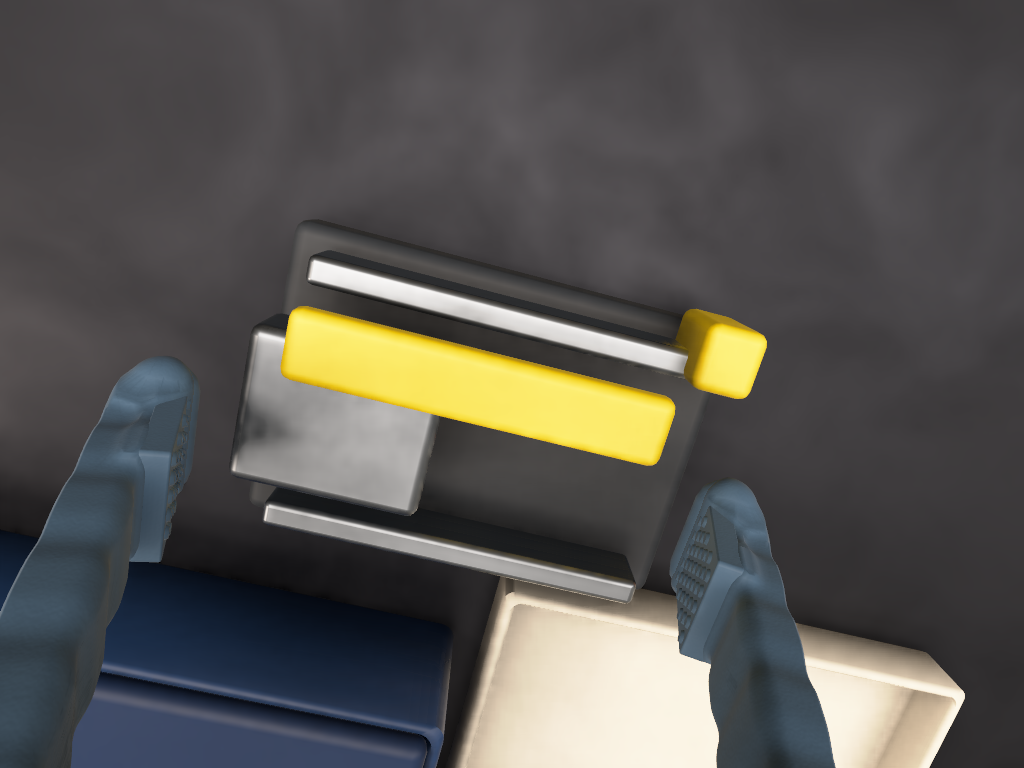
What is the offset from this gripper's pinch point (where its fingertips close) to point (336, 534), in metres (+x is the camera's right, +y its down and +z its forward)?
(-0.034, 0.019, 0.017)

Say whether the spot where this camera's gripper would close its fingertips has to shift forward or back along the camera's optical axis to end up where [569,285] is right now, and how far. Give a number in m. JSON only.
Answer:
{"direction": "forward", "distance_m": 0.028}

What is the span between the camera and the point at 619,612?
0.710 feet

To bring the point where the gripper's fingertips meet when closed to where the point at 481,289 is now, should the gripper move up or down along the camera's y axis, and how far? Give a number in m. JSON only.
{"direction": "up", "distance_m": 0.050}

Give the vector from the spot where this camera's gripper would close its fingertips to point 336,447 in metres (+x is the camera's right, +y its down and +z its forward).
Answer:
(-0.029, -0.007, -0.003)

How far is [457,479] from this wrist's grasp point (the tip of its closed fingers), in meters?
0.033

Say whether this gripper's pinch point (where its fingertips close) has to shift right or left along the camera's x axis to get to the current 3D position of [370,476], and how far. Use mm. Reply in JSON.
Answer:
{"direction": "left", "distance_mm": 21}

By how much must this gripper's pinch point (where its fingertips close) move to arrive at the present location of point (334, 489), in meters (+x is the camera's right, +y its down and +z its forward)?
(-0.030, 0.004, 0.000)

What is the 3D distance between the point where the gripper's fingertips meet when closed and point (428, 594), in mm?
80

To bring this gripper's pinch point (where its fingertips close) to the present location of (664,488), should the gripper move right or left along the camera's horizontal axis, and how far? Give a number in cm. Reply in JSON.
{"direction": "right", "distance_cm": 6.3}

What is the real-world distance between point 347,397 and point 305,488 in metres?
0.027

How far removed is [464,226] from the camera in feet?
0.665

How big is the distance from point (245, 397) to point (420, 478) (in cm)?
4.8

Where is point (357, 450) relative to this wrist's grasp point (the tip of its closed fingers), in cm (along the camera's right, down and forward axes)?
(-2.4, -0.6, -0.3)

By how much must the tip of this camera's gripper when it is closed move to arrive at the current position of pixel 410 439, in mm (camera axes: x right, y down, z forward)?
(-10, -9, -3)

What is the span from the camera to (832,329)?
0.214 meters

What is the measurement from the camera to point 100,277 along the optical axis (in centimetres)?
20.4

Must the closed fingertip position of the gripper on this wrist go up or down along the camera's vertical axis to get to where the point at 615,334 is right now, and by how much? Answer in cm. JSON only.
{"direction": "up", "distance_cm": 3.6}

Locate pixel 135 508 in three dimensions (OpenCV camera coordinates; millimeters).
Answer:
(-71, 23, 127)

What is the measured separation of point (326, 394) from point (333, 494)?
0.089 ft
